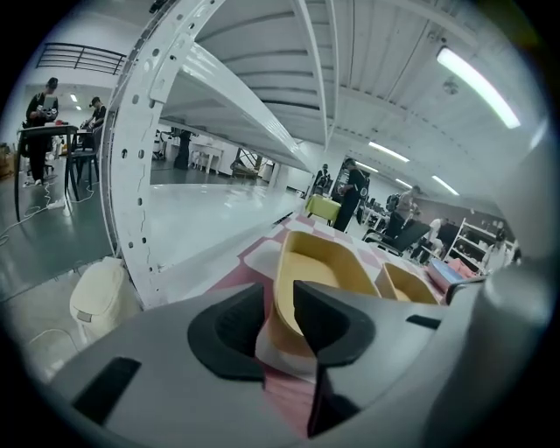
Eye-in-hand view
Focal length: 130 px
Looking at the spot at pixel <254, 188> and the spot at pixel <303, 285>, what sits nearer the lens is the spot at pixel <303, 285>.
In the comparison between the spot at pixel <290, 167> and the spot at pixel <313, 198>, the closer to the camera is the spot at pixel <290, 167>.
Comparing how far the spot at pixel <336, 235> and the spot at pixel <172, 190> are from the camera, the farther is the spot at pixel <172, 190>.
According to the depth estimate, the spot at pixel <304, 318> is 8.8 centimetres from the camera.
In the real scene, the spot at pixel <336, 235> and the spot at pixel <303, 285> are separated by 34.2 centimetres, point to point.
